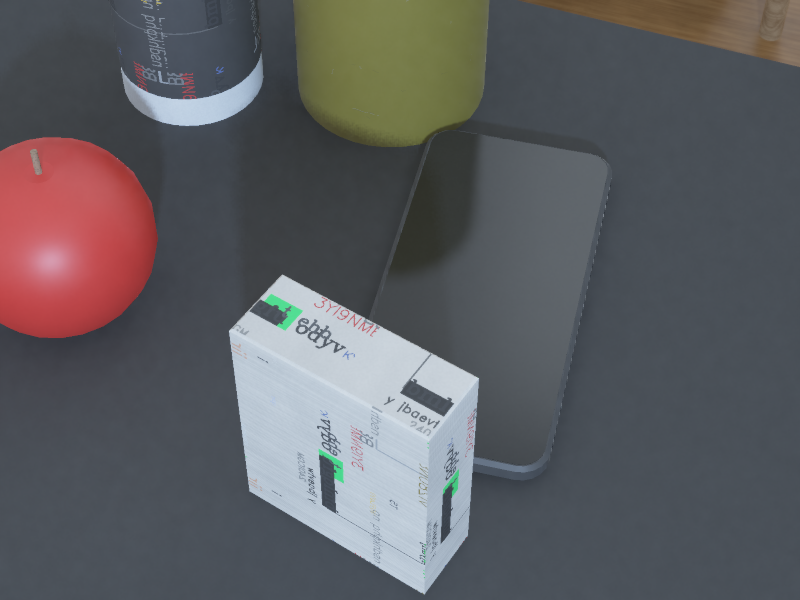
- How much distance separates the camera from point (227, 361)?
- 582 mm
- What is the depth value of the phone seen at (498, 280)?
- 596 mm
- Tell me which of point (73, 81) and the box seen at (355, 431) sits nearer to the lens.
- the box seen at (355, 431)
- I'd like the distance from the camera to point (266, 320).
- 478 mm
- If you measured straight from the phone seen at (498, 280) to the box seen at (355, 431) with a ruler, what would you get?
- 141 mm
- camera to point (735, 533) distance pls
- 536 mm
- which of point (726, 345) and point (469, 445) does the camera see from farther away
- point (726, 345)
